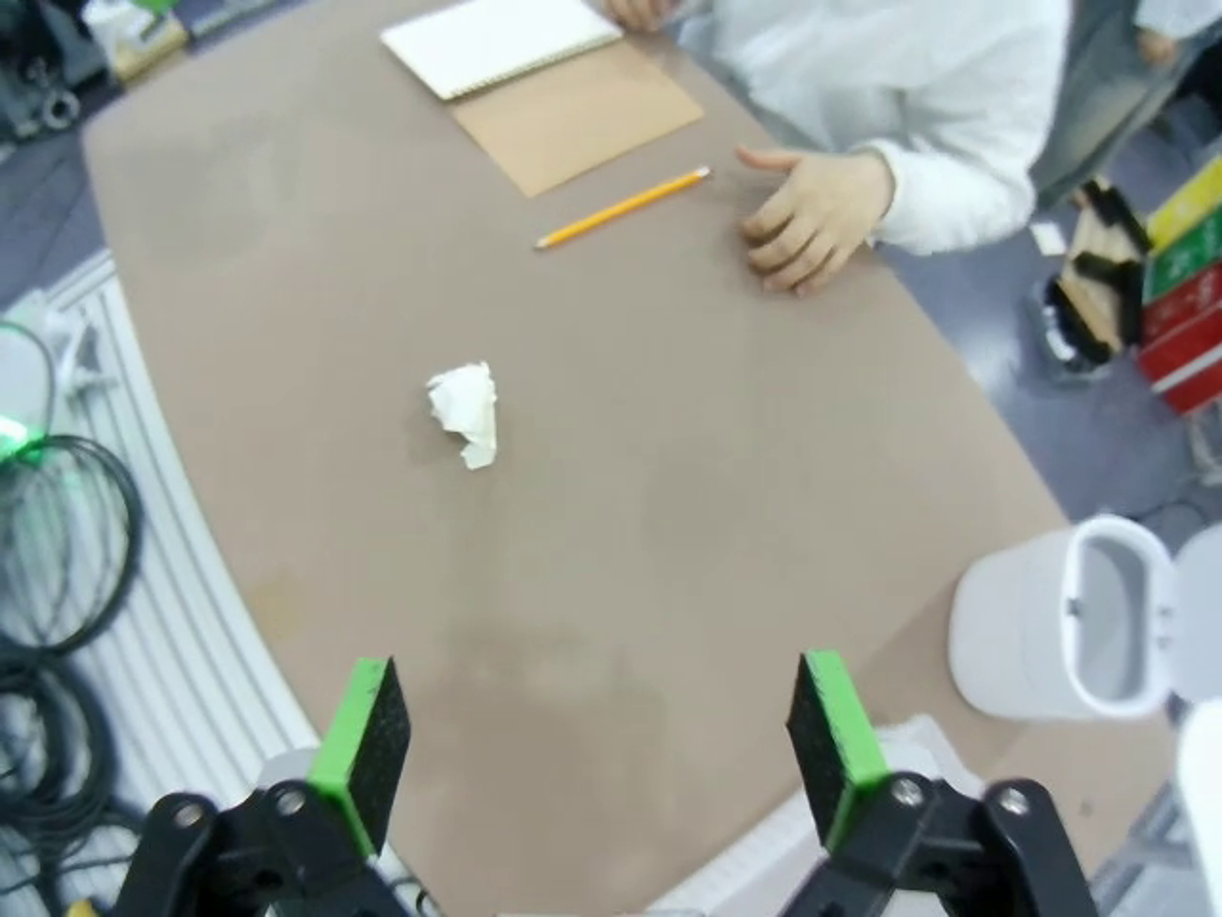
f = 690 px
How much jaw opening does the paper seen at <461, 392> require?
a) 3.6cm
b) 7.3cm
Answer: a) 3.6cm
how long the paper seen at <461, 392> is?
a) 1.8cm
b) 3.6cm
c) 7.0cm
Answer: c) 7.0cm
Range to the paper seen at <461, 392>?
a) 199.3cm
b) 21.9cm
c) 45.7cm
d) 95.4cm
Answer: c) 45.7cm
